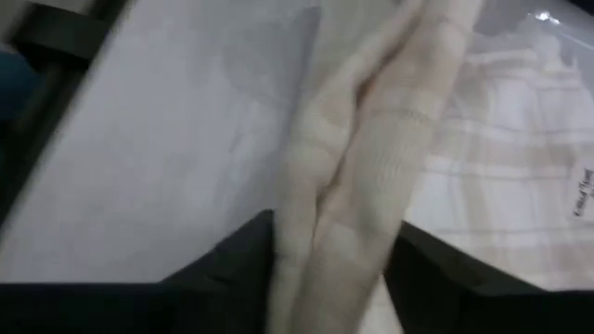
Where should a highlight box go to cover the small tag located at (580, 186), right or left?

right

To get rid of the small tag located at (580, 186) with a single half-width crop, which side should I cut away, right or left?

right

